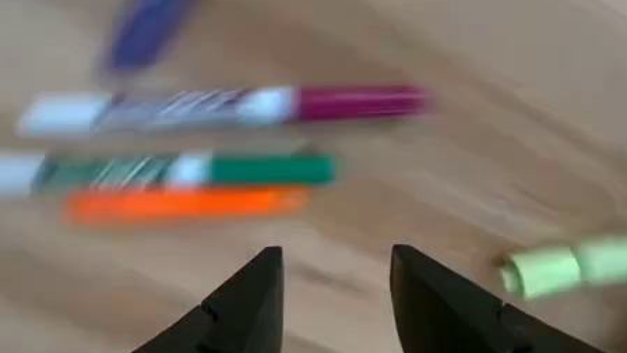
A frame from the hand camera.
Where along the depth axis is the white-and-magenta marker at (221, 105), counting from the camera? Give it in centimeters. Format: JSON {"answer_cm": 15.9}
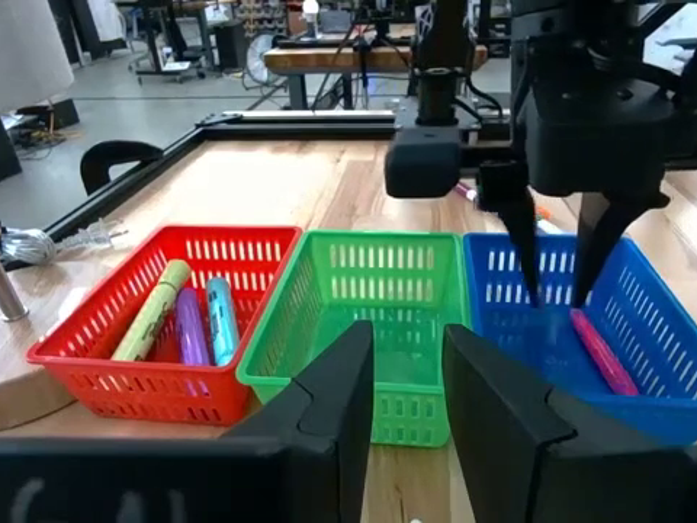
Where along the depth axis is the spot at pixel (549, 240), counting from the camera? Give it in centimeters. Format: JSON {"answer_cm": 32.2}
